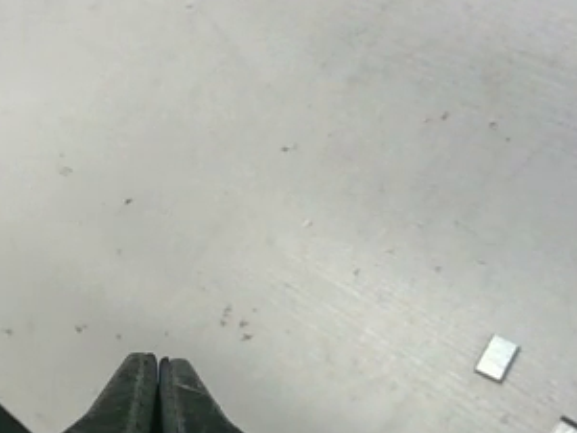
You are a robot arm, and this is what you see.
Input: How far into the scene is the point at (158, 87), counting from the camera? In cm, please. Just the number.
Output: 47.0
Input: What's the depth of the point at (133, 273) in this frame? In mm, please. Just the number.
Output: 427
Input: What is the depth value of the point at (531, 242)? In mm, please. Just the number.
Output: 376
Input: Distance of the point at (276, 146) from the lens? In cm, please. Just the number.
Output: 43.2
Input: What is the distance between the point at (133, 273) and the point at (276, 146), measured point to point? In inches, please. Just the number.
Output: 4.3
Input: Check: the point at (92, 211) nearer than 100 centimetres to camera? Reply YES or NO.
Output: YES
